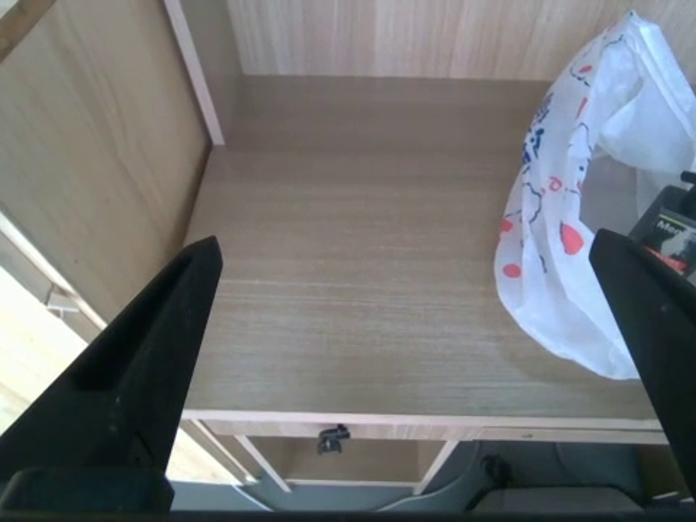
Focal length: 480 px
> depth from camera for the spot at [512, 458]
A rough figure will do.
roughly 102 cm
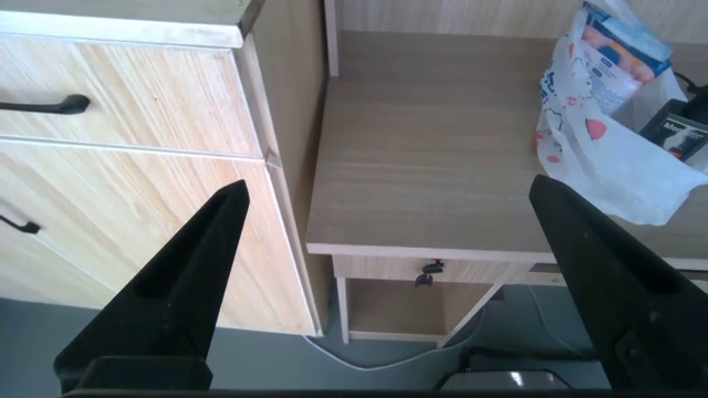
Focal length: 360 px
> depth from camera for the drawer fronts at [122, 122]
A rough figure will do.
roughly 36 cm
